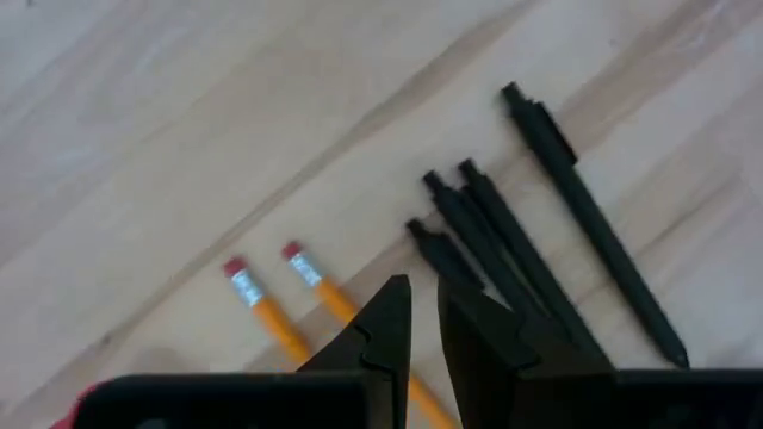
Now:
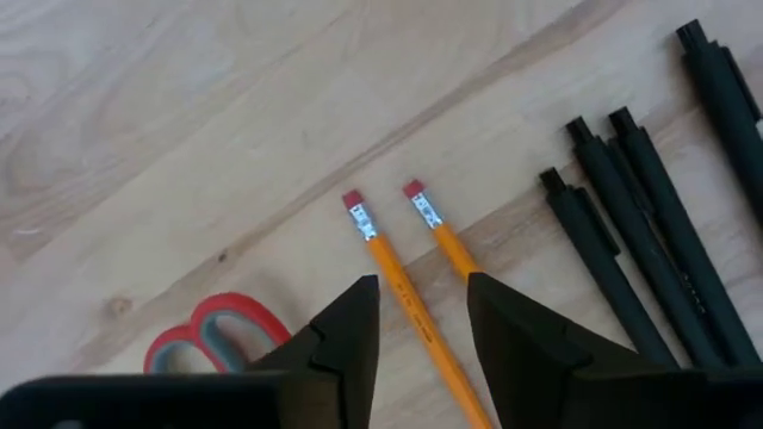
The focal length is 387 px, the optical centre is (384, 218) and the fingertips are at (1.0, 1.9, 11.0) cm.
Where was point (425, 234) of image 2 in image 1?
[308, 292]
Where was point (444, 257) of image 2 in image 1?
[329, 312]
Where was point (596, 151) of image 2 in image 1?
[452, 199]
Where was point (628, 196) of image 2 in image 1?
[484, 236]
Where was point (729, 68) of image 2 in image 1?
[546, 119]
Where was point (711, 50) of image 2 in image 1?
[529, 106]
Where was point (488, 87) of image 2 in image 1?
[352, 148]
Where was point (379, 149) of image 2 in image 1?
[255, 216]
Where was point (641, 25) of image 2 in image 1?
[474, 87]
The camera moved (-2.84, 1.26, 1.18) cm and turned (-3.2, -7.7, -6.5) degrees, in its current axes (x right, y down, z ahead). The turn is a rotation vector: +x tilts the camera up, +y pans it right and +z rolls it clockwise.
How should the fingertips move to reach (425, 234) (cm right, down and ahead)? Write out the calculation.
Same point in image 1: (308, 292)
Lens distortion: small
Corrected for the turn = (308, 292) rotated by (3.2, 7.7, 6.5) degrees = (355, 263)
Parallax in x = 355 - 425 = -70 px
Pixels from centre = 355 - 384 = -29 px
Depth = (focal length * move right - pixels from centre * move ahead) / parallax = (387 * (-2.84) - (-29) * 1.18) / (-70) = (-1099.08 - (-34.22)) / (-70) = -1064.86 / (-70) = 15.2 cm
Right of the camera = (x - centre x) * depth / focal length = (425 - 384) * 15.2 / 387 = 1.6 cm
Down from the camera = (y - centre y) * depth / focal length = (234 - 218) * 15.2 / 387 = 0.6 cm
From the fingertips = (right, down, depth) - fingertips = (1.6, 0.6, 15.2) - (1.0, 1.9, 11.0) = (0.6, -1.3, 4.2) cm
Would the fingertips close on that exact spot? no
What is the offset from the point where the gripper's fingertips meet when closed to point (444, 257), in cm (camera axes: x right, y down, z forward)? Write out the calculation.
Same point in image 1: (329, 312)
Lens distortion: small
Corrected for the turn = (329, 312) rotated by (3.2, 7.7, 6.5) degrees = (373, 285)
Parallax in x = 373 - 444 = -71 px
Pixels from centre = 373 - 384 = -11 px
Depth = (focal length * move right - pixels from centre * move ahead) / parallax = (387 * (-2.84) - (-11) * 1.18) / (-71) = (-1099.08 - (-12.98)) / (-71) = -1086.1 / (-71) = 15.3 cm
Right of the camera = (x - centre x) * depth / focal length = (444 - 384) * 15.3 / 387 = 2.4 cm
Down from the camera = (y - centre y) * depth / focal length = (257 - 218) * 15.3 / 387 = 1.5 cm
From the fingertips = (right, down, depth) - fingertips = (2.4, 1.5, 15.3) - (1.0, 1.9, 11.0) = (1.4, -0.4, 4.3) cm
Would the fingertips close on that exact spot? no
